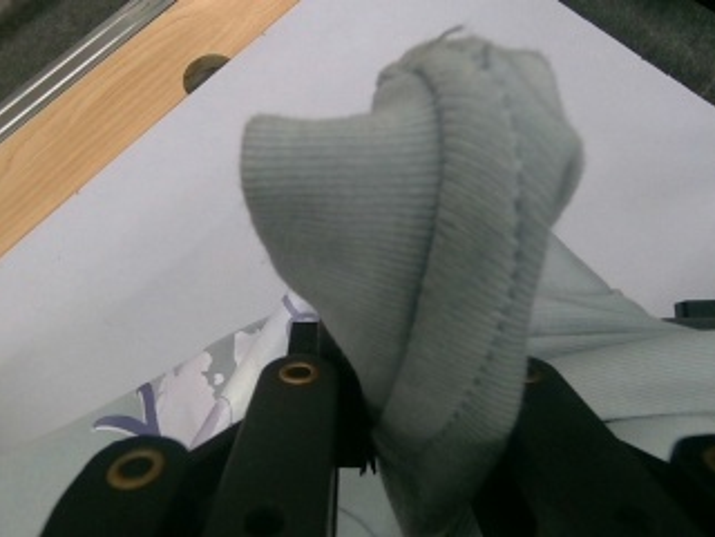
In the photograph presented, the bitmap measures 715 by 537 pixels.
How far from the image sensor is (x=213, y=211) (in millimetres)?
358

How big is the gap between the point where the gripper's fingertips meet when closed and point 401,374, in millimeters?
44

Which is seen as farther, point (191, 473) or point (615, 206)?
point (615, 206)

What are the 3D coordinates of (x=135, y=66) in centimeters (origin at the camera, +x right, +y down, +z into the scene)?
(-19.5, -17.7, 41.3)

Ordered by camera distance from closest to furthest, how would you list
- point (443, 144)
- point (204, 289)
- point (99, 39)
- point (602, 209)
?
1. point (443, 144)
2. point (204, 289)
3. point (602, 209)
4. point (99, 39)

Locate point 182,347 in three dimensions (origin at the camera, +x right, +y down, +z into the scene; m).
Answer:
(-0.122, 0.055, 0.330)

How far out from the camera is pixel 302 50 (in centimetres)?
39.8

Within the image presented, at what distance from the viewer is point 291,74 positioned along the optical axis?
39.1 centimetres

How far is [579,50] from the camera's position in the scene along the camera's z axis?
404 millimetres

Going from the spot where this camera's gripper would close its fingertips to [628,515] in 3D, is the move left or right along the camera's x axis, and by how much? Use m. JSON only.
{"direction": "right", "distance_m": 0.026}

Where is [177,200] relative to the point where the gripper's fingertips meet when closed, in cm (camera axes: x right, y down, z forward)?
(-13.9, -5.9, 24.5)

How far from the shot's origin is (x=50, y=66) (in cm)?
109.7

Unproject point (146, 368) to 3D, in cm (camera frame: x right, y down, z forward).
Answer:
(-14.6, 6.9, 32.5)

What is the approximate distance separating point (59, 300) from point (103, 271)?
0.037m

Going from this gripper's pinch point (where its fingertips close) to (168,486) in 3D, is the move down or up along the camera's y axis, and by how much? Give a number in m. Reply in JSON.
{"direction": "down", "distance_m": 0.019}

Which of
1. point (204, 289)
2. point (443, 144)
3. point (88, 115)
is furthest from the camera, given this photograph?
point (88, 115)

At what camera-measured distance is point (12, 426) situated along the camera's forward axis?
311 mm

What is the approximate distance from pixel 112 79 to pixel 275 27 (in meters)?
0.149

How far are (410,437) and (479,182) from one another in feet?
0.132

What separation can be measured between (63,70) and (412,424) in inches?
52.20

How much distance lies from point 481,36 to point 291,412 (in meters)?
0.413

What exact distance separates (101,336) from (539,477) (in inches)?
13.34

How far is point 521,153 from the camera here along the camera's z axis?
53mm

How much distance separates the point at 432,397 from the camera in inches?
2.66

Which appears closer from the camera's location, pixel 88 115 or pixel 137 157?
pixel 137 157

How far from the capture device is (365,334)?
0.072 metres

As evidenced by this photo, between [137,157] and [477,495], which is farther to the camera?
[137,157]
